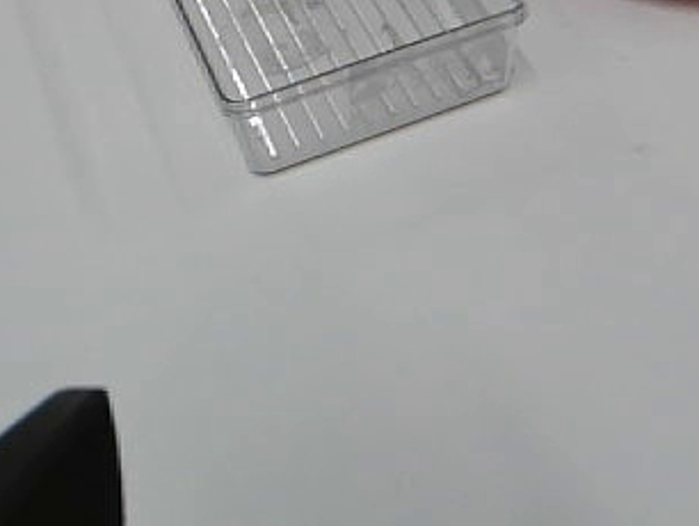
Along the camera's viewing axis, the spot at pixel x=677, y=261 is 43.0 cm out.
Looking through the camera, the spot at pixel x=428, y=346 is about 41.9 cm away.
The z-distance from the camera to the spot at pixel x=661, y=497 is 37.6 cm.
